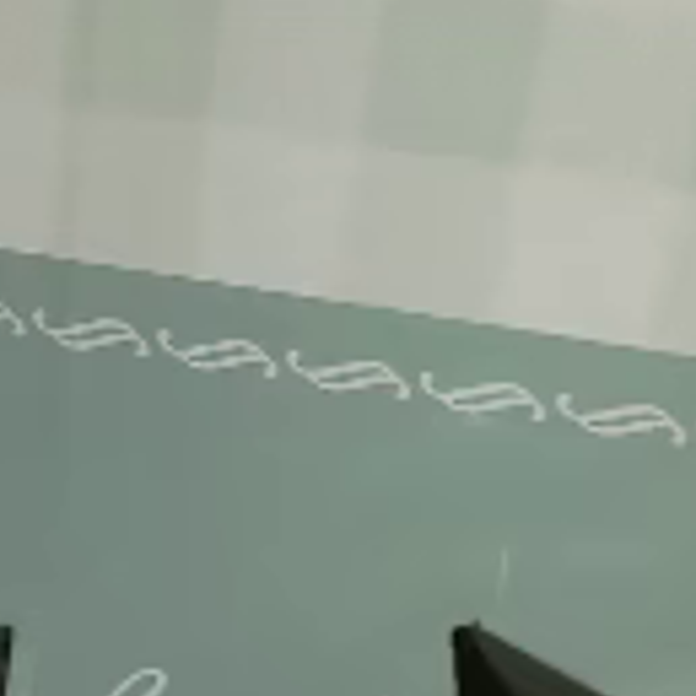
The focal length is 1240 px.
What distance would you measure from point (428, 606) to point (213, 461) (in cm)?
7.2

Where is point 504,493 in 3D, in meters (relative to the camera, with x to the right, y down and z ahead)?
(0.042, 0.039, 0.335)

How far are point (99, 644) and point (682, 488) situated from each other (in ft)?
0.544

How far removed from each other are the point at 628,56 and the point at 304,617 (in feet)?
0.555

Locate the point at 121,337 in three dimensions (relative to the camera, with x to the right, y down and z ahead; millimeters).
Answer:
(-62, -3, 335)

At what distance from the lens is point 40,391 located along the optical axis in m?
0.338

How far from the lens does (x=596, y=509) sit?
1.096 ft

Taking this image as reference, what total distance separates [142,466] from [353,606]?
7.0 centimetres

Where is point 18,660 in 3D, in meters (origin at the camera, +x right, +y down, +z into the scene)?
(-0.096, 0.091, 0.349)

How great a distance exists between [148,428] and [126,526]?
2.9 centimetres

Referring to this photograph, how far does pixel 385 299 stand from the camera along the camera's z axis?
329mm

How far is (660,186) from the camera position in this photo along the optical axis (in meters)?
0.319

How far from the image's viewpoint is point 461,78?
31.8 centimetres

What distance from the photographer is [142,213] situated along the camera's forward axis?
329 mm

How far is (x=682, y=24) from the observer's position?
12.32 inches

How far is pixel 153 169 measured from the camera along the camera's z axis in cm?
32.7

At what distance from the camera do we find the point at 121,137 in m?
0.326
